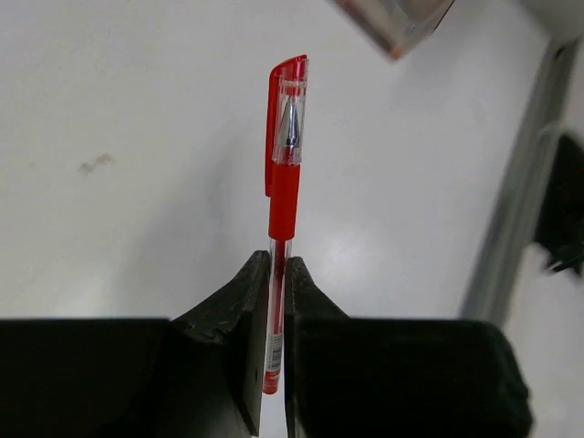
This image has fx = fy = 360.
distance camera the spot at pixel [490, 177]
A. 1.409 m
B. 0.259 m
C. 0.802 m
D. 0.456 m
D.
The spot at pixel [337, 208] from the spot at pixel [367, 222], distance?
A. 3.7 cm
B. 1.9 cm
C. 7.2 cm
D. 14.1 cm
A.
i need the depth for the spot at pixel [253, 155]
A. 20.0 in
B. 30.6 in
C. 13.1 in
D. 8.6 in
C.
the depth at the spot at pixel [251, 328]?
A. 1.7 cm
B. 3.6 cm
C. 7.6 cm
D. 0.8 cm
C.
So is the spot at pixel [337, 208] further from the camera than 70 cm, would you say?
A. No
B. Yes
A.
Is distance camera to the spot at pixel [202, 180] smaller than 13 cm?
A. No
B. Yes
A.
